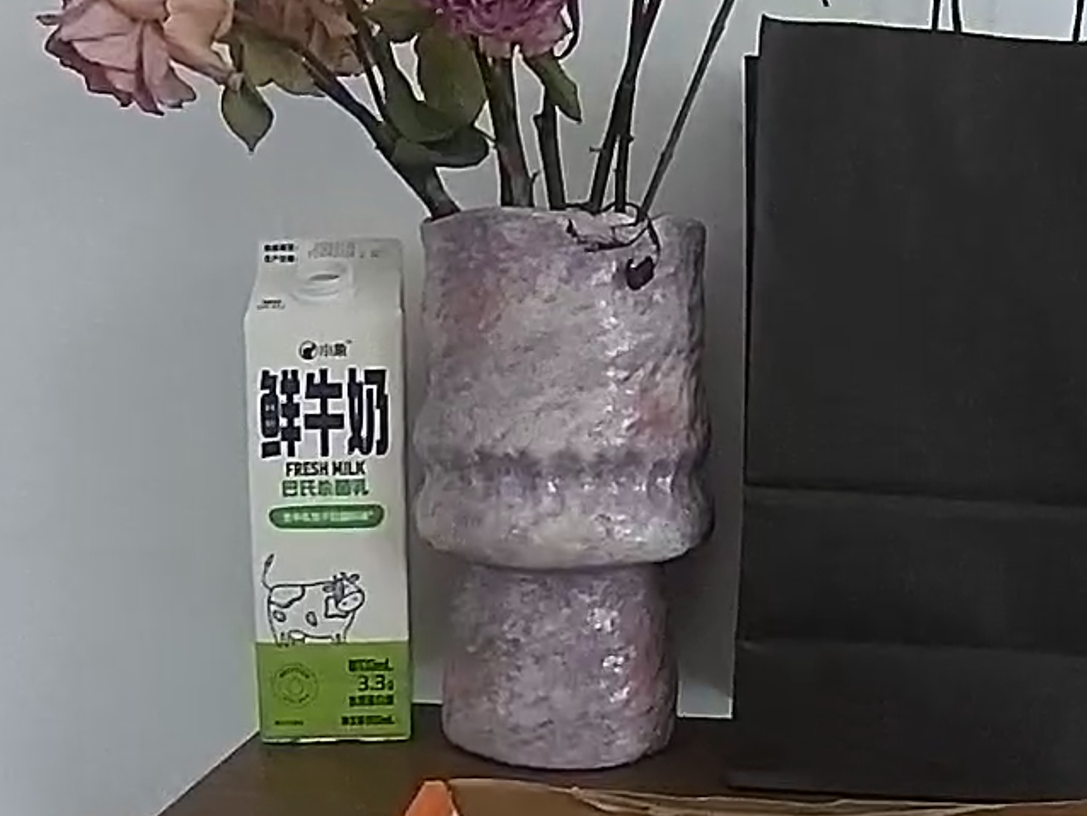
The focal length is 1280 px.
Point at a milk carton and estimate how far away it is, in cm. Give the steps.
Location: (324, 322)
Endpoints: (322, 241), (333, 739)
Apparent size = sqrt((333 - 322)**2 + (739 - 241)**2) = 498 px
Physical size ~ 23.3 cm
Depth = focal length * physical size / apparent size = 1280 * 23.3 / 498 = 59.9 cm
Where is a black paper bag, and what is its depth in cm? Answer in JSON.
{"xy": [1035, 276], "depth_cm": 48.6}
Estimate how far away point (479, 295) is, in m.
0.516
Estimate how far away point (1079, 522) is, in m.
0.496
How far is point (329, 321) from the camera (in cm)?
55.7
